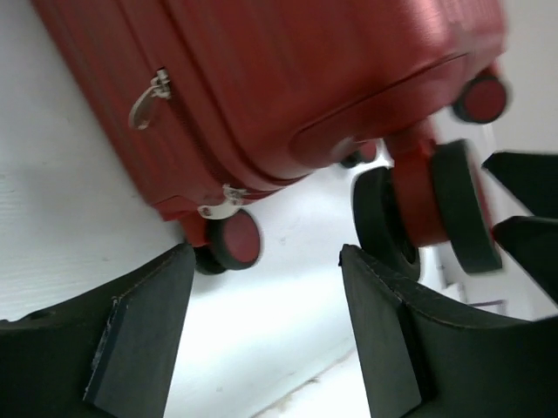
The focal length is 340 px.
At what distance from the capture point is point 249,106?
15.9 centimetres

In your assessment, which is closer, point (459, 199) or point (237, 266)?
point (459, 199)

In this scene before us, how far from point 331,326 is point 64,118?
1.161ft

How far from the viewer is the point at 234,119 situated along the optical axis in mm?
165

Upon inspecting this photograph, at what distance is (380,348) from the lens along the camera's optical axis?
0.309 ft

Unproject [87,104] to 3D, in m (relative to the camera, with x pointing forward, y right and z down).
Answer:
(0.263, -0.151, -0.085)

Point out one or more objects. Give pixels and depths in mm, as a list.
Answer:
- shell (288, 87): 144 mm
- wheel (234, 239): 285 mm

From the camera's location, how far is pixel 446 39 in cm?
11.8

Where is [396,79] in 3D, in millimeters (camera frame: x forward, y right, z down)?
(121, 41, -48)

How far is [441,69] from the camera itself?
0.397ft

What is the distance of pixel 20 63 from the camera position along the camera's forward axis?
0.236m

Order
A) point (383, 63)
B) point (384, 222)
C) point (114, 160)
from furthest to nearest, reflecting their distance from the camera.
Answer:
point (114, 160), point (384, 222), point (383, 63)

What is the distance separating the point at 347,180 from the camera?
515mm

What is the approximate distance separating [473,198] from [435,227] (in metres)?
0.020

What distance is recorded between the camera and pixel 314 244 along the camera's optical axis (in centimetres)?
43.2

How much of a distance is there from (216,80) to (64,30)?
0.153 meters

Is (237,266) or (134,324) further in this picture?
(237,266)

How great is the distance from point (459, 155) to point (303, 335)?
0.298 meters
